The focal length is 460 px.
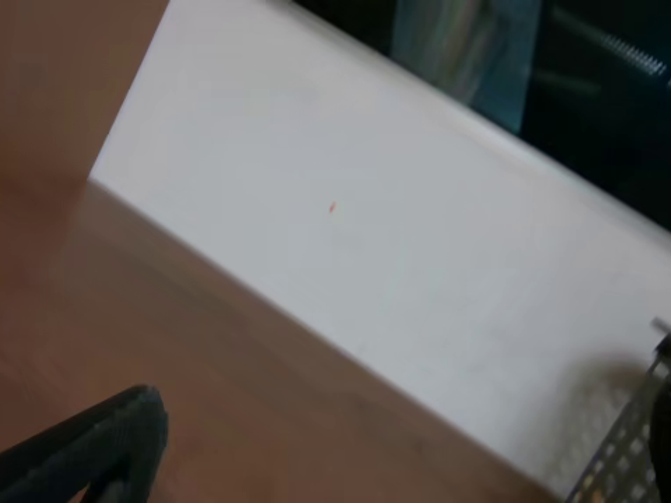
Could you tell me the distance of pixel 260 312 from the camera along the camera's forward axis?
639 millimetres

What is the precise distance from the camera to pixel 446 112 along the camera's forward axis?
1.918 ft

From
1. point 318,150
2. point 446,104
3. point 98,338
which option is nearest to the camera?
point 98,338

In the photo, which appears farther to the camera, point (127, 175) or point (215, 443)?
point (127, 175)

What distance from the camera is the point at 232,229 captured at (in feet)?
2.258

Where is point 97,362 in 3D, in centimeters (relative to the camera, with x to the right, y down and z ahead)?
(-20.2, 9.5, 40.7)

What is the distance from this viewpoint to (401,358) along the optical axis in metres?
0.641

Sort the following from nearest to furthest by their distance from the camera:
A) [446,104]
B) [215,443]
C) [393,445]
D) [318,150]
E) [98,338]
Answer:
[215,443], [98,338], [393,445], [446,104], [318,150]

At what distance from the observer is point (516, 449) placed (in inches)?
24.11

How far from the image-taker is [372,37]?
637mm

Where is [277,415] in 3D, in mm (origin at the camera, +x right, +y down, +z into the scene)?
(-57, 165, 462)

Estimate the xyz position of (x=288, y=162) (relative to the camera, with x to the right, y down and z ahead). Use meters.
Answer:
(-0.064, -0.125, 0.651)

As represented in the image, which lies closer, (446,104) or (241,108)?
(446,104)

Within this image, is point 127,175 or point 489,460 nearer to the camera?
point 489,460

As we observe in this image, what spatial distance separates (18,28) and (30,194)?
0.193 metres

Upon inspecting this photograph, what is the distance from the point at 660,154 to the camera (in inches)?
21.81

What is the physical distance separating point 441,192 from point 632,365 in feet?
1.111

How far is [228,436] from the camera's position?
1.327 ft

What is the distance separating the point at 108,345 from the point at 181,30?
1.535 ft

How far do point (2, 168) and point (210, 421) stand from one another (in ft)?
1.477

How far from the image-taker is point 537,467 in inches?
23.91

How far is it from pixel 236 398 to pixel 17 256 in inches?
10.28

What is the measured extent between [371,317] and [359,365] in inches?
2.79
